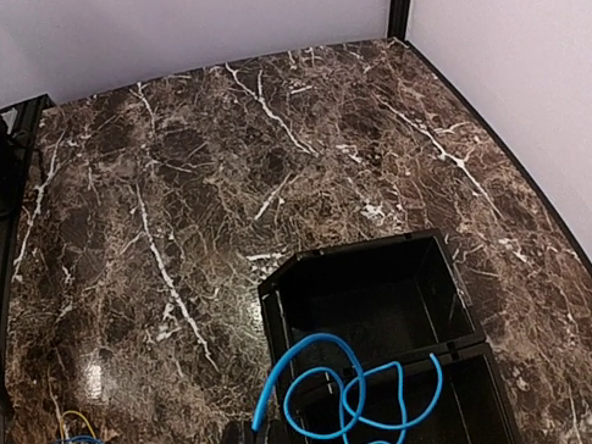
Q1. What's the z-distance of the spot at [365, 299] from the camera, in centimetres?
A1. 42.8 centimetres.

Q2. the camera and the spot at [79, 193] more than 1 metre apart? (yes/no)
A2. No.

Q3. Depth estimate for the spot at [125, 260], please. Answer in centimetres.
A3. 45.6 centimetres.

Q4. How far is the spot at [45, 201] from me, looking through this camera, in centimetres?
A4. 51.3 centimetres.

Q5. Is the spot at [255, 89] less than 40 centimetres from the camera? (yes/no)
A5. No.

